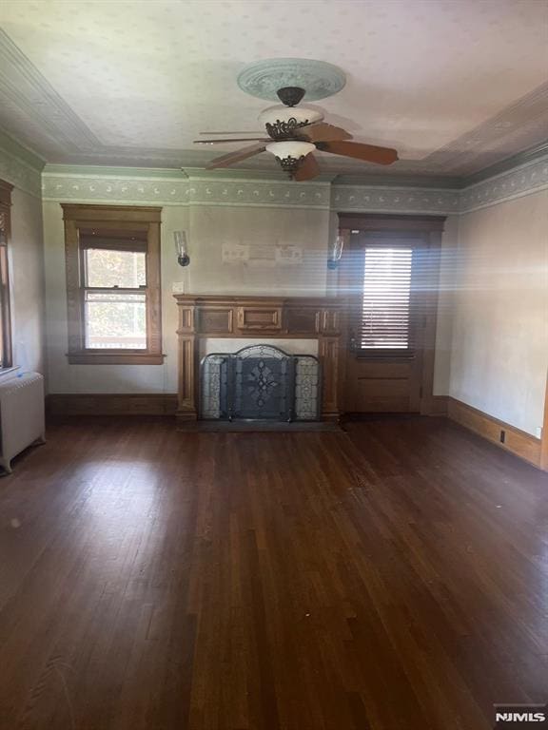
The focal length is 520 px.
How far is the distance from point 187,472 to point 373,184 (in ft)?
12.9

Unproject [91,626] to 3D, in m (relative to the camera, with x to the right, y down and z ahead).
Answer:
(-0.82, 1.18, 2.32)

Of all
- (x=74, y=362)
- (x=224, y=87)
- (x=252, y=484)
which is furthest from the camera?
(x=74, y=362)

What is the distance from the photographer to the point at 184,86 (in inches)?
133

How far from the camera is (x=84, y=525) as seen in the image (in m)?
3.29

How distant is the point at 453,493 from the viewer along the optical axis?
12.9 feet

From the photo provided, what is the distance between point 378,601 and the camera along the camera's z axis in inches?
101

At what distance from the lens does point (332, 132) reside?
3.16m

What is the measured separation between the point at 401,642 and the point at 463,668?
0.88ft

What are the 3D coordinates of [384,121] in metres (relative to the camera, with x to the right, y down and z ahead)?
(0.85, -1.88, 3.97)

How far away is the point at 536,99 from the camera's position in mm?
3451

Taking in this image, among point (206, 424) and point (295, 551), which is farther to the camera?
point (206, 424)

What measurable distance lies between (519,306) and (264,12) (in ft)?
11.8

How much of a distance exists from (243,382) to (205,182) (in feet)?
7.35

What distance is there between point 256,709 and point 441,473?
9.55 ft

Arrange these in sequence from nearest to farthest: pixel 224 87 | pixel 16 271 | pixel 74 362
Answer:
1. pixel 224 87
2. pixel 16 271
3. pixel 74 362

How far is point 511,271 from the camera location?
16.6ft

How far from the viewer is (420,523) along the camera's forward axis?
3.43 m

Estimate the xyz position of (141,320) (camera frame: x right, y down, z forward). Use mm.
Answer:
(-1557, -519, 6047)

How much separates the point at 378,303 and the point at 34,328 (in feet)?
12.7

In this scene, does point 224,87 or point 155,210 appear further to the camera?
point 155,210

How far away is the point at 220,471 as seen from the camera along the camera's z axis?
4.31 metres

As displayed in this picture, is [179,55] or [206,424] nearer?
[179,55]
